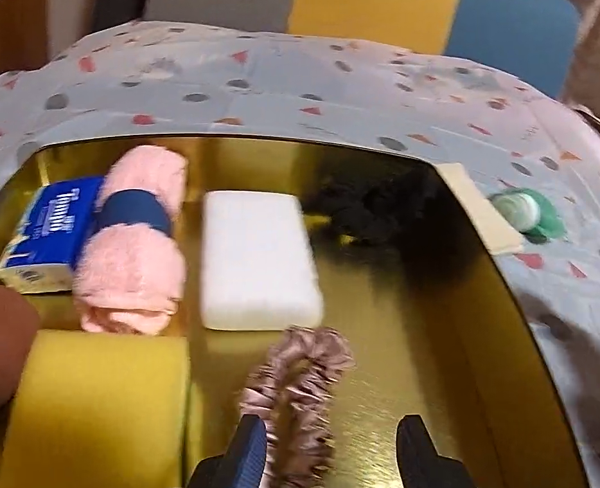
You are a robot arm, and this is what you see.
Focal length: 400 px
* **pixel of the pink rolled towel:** [133, 250]
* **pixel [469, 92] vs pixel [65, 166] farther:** pixel [469, 92]
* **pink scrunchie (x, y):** [290, 404]
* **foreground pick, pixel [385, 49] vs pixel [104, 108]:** pixel [104, 108]
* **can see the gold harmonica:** no
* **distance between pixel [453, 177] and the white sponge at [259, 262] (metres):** 0.219
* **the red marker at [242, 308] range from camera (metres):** no red marker in view
